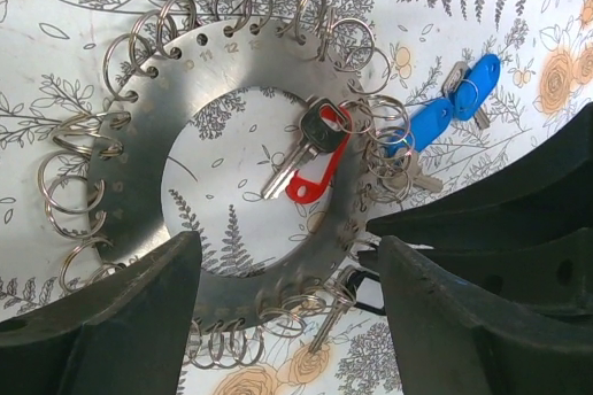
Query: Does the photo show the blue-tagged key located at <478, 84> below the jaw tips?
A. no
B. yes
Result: A.
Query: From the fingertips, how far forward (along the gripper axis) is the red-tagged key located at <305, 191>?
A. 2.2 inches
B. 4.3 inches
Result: A.
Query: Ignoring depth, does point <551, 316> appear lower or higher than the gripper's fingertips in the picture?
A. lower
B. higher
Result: A.
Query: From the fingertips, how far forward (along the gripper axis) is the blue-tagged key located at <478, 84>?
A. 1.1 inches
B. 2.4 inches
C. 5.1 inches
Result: C.
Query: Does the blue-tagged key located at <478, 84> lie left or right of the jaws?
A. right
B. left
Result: A.
